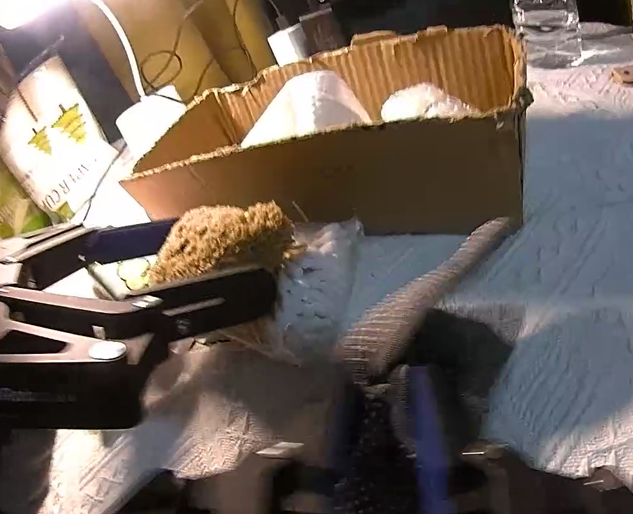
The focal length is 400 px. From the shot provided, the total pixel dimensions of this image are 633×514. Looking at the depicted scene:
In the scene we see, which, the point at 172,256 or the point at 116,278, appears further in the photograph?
the point at 116,278

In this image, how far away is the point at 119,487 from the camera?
0.157m

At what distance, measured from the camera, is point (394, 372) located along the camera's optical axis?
4.66 inches

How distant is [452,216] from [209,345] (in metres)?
0.137

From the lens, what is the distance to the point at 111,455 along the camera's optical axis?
0.568ft

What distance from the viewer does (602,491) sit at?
5.3cm

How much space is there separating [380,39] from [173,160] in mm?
186

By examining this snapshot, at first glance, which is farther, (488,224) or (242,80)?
(242,80)

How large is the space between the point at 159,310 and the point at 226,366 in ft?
0.288

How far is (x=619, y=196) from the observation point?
5.98 inches

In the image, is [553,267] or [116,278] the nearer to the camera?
[553,267]

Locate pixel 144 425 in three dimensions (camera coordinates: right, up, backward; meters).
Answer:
(-0.093, -0.086, -0.179)

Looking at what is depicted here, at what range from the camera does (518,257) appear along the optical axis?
0.516ft

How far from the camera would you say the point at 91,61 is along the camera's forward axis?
1.865ft

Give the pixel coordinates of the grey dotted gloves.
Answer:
(404, 313)

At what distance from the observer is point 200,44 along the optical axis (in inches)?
22.75

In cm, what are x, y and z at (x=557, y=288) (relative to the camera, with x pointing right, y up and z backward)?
(9.7, -1.2, -13.8)

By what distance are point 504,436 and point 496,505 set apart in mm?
62
